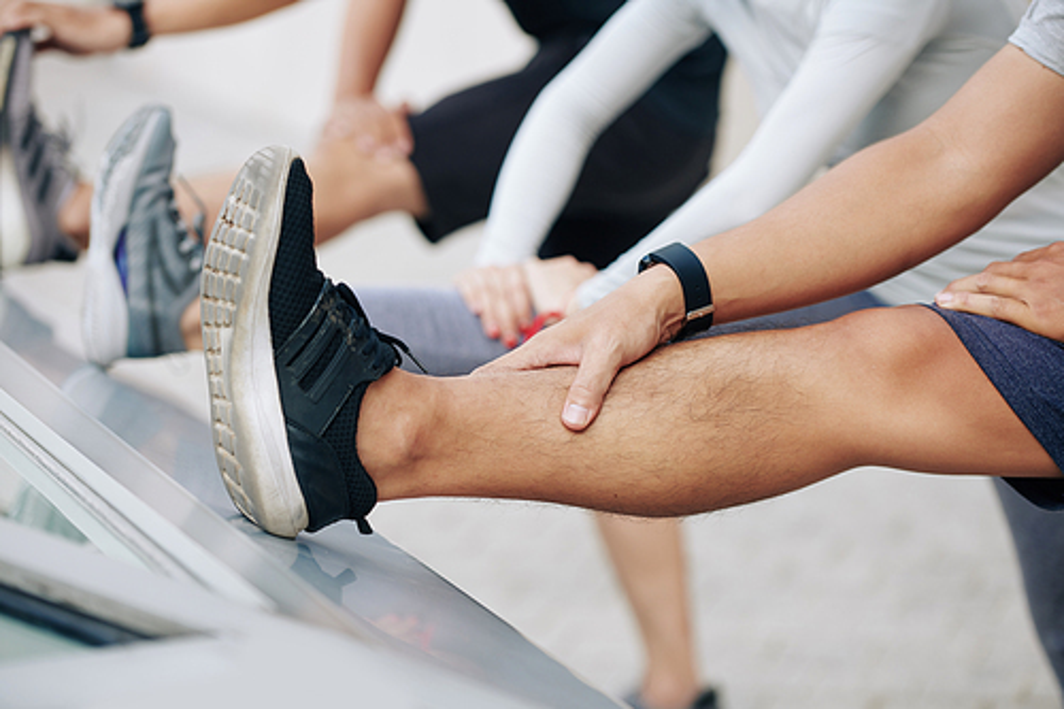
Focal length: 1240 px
the black shoe upper depth from viewpoint: 89 cm
the black shoe upper near x=322, y=369 distance from the white sneaker sole near x=247, y=348: 6 cm
the white sneaker sole near x=247, y=348 depth (from camera): 87 cm
the black sneaker near x=284, y=356 depth from viewpoint: 88 cm
the spot at pixel x=413, y=397 depth: 92 cm
